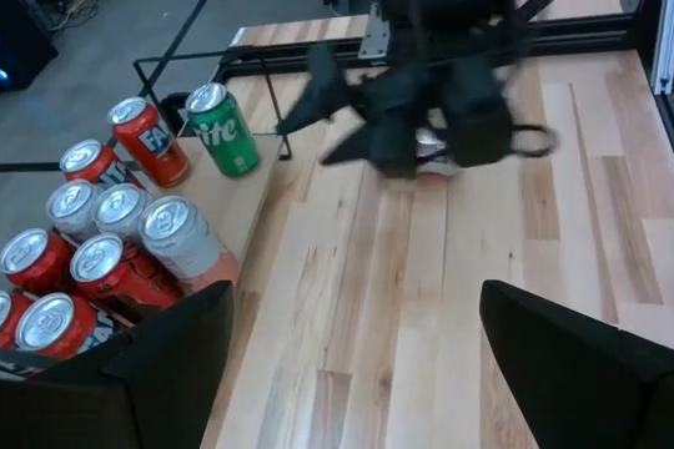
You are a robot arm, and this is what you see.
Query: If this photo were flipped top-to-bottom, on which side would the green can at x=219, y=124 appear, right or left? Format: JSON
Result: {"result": "left"}
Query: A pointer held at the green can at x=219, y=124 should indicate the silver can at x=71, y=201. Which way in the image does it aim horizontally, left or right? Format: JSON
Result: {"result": "left"}
